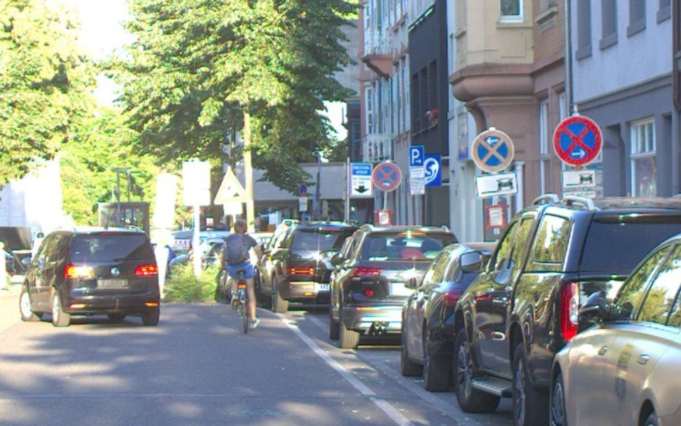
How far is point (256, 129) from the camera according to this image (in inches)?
2633

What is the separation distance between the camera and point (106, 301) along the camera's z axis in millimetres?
39502

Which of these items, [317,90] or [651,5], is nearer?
[651,5]

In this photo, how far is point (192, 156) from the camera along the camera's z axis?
67.6 meters

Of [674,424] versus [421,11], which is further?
[421,11]

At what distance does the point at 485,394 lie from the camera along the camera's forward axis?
20609mm

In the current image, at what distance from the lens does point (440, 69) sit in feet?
222

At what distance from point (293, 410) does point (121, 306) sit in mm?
19641

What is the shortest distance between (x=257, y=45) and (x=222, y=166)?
10861 mm

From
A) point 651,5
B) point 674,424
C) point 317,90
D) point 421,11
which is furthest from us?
point 421,11

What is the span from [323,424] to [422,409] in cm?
186

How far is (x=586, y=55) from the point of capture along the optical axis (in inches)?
1675

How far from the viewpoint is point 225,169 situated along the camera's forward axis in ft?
185

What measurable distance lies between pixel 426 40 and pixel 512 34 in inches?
1091

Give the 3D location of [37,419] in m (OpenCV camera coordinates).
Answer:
(-2.41, 1.64, 19.33)

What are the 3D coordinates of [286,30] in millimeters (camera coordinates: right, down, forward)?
(-1265, -4202, 56716)

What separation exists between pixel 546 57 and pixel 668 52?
446 inches

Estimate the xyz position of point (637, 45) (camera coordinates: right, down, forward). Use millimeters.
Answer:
(4589, -2569, 38103)

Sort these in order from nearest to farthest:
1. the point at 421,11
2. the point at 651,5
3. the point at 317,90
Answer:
1. the point at 651,5
2. the point at 317,90
3. the point at 421,11

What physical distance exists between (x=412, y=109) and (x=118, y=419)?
5974 centimetres

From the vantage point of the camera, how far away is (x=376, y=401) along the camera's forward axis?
21773 mm

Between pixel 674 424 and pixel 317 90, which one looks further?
pixel 317 90

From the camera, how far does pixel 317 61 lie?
5595 centimetres
